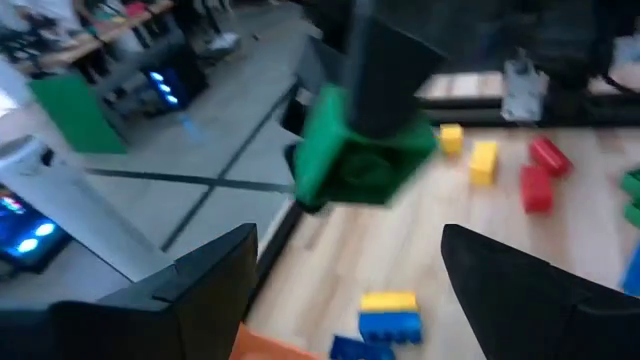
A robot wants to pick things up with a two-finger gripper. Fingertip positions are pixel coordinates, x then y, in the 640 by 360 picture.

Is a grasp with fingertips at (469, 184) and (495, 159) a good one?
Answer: No

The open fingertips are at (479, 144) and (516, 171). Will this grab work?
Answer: No

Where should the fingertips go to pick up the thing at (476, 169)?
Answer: [[465, 164], [502, 168]]

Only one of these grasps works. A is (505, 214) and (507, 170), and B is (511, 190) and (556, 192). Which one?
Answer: B

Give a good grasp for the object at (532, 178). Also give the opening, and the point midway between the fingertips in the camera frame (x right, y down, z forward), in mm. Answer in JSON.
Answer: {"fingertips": [[512, 192], [555, 192]], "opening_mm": 51, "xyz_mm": [281, 13, 429]}

